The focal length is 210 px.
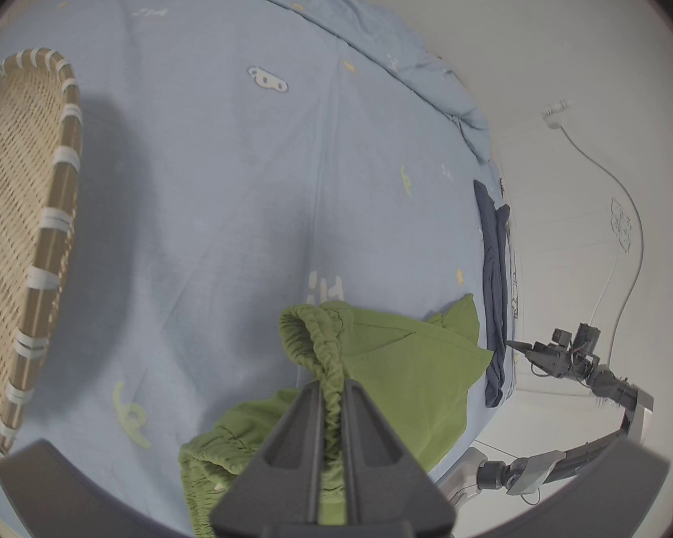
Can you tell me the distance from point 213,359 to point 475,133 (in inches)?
37.58

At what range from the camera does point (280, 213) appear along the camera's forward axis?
17.7 cm

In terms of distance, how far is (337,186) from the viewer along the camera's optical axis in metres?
0.220

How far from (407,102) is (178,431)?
0.621m

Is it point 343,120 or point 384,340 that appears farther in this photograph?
point 343,120

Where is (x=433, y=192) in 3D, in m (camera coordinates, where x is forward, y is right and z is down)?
(0.363, 0.183, -0.145)

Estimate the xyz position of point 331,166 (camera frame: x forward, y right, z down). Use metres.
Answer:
(0.219, -0.006, -0.113)

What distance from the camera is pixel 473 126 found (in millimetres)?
599

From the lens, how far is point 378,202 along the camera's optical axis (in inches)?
10.16

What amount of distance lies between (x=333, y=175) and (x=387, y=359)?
0.196m

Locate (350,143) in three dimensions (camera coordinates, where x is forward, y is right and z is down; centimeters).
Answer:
(24.4, 1.8, -16.0)

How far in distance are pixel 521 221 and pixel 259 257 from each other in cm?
114.6

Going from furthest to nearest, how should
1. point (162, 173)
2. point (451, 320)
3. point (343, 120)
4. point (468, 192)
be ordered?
point (468, 192), point (451, 320), point (343, 120), point (162, 173)

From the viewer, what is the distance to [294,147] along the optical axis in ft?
0.636

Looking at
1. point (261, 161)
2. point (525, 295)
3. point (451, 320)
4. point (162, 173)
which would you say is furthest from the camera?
point (525, 295)

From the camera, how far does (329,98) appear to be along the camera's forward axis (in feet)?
0.776

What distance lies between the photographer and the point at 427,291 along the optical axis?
30.0 cm

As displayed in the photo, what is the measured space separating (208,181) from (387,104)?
0.355 meters

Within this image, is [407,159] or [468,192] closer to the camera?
[407,159]

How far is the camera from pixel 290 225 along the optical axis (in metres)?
0.181

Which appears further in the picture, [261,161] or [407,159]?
[407,159]

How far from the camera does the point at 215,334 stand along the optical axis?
0.133 meters

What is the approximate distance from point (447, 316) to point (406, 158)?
0.888 feet
